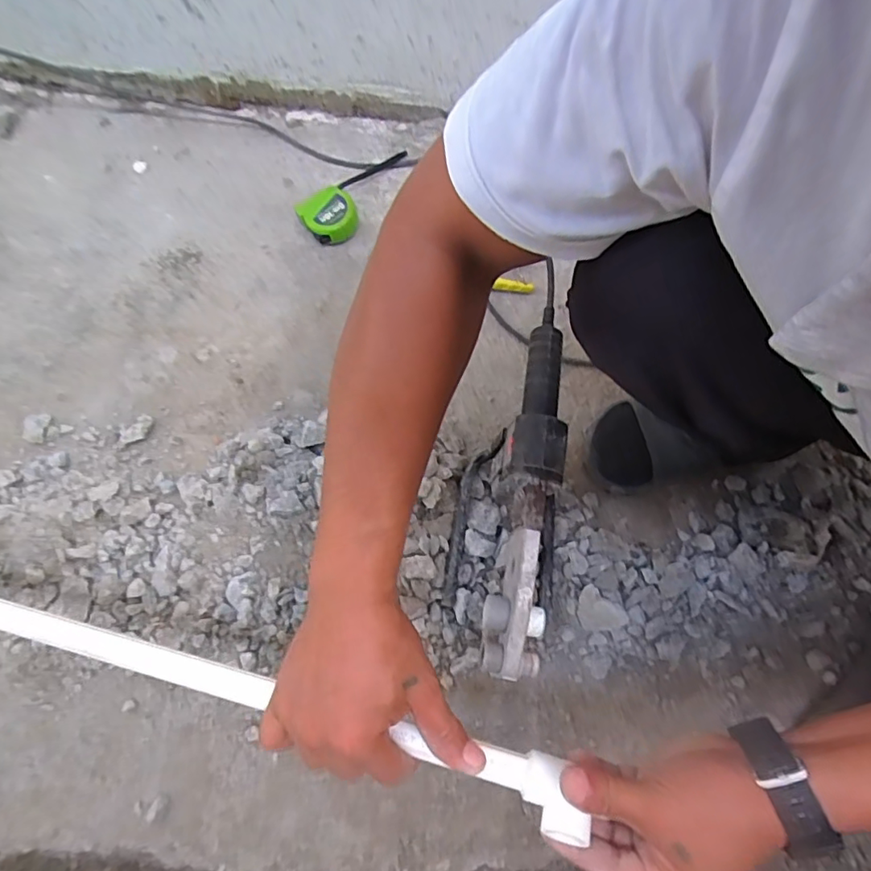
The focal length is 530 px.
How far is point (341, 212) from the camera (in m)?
0.68
